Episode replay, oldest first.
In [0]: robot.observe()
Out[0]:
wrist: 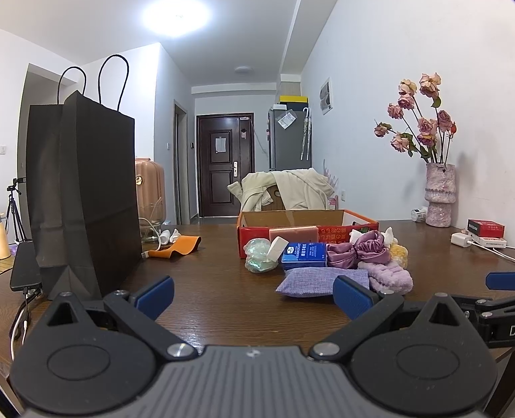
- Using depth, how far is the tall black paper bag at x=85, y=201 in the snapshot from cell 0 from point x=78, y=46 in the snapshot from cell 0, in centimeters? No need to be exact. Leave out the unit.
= 344
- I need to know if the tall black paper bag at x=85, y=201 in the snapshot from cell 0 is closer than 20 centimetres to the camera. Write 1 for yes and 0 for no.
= 0
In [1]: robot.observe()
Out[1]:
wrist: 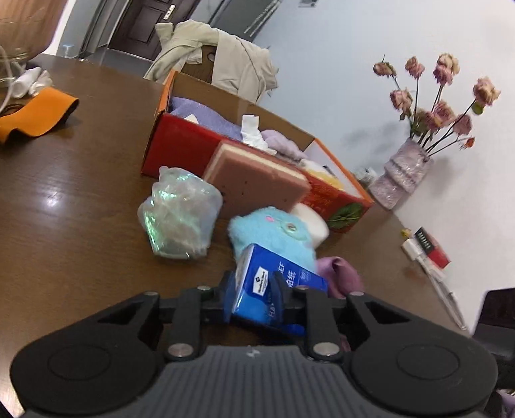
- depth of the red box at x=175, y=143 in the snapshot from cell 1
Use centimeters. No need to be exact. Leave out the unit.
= 22
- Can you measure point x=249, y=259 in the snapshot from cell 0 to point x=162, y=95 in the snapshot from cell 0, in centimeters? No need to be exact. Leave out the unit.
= 322
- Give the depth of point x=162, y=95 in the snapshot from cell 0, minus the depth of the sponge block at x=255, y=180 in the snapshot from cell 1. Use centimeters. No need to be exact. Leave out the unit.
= 269
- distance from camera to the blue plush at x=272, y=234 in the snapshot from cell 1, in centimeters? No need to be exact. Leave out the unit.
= 22
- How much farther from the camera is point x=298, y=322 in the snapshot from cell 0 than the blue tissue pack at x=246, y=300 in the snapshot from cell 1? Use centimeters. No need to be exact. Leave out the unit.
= 16
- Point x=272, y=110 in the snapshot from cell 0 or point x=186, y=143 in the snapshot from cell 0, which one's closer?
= point x=272, y=110 in the snapshot from cell 0
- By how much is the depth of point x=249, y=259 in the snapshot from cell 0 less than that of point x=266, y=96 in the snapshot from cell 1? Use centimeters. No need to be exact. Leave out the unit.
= 139
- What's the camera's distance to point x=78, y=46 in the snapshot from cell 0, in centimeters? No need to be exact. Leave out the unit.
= 207
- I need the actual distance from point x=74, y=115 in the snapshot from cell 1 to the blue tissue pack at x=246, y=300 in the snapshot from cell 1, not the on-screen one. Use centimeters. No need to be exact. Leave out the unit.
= 30
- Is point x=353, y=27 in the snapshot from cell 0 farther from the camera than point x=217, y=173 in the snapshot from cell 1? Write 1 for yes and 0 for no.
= 1
